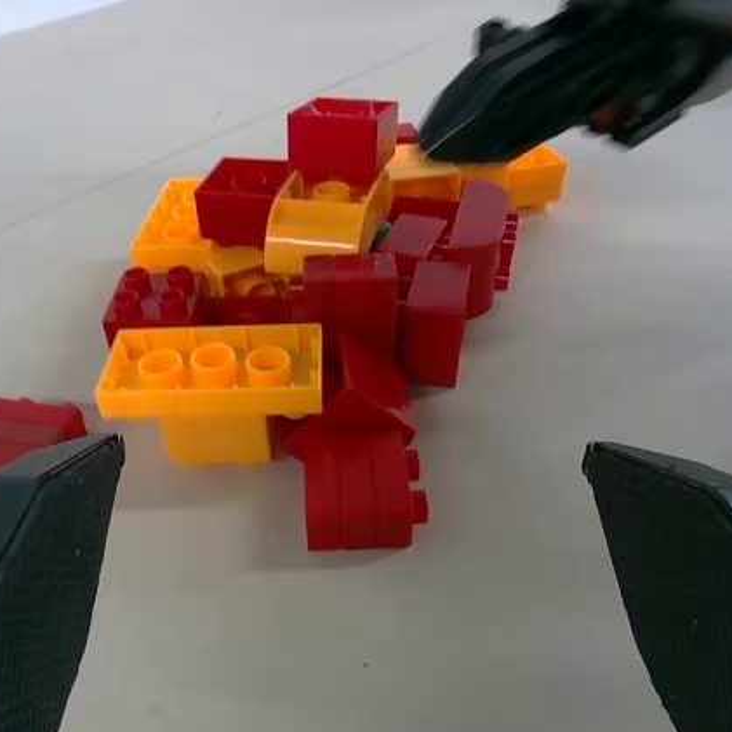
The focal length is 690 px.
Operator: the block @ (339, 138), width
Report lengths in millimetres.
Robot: 36 mm
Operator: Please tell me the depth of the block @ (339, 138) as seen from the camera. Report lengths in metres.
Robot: 0.217 m
